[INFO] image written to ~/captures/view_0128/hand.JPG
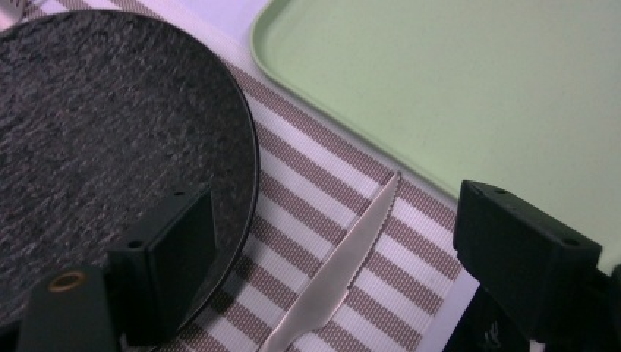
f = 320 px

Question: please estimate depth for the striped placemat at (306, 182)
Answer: About 0.198 m.

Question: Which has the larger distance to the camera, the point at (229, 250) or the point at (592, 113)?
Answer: I think the point at (592, 113).

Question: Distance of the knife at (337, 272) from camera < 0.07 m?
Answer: No.

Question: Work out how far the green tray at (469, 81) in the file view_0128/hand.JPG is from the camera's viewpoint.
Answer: Depth: 0.209 m.

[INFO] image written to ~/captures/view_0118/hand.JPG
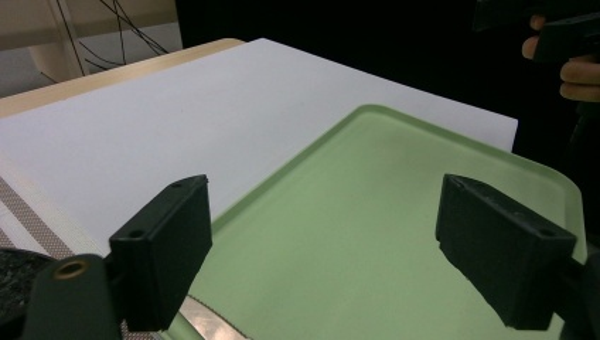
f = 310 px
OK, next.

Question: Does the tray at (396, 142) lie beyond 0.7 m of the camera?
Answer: No.

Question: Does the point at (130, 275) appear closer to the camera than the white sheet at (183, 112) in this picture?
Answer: Yes.

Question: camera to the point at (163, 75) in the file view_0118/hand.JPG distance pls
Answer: Its depth is about 0.482 m.

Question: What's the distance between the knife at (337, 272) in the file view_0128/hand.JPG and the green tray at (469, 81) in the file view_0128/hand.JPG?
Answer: They're about 0.150 m apart.

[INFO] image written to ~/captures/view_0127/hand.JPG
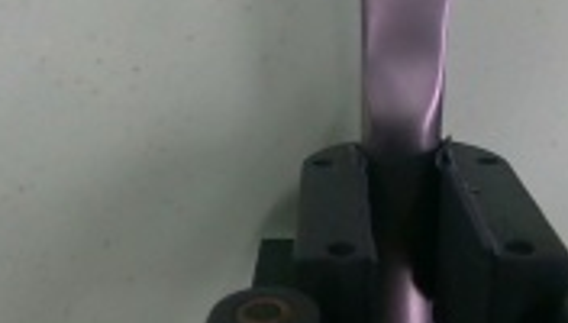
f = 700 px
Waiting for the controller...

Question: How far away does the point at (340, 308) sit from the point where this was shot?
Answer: Roughly 0.073 m.

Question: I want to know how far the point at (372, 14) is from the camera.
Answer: I'd say 0.089 m.

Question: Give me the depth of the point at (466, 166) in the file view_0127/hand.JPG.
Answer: I'd estimate 0.089 m.

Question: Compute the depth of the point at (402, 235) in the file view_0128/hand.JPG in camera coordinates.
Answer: Somewhere near 0.189 m.

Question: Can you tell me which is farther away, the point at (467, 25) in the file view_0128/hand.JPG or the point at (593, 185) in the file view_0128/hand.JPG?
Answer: The point at (467, 25) in the file view_0128/hand.JPG.

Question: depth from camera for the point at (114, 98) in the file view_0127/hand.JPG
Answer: Depth: 0.113 m.

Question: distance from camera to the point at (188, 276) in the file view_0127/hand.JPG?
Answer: It's about 0.120 m away.

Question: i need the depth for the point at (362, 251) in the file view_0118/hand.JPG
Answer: 0.261 m, roughly.

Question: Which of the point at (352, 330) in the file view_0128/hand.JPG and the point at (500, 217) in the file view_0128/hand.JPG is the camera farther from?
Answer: The point at (352, 330) in the file view_0128/hand.JPG is the more distant one.

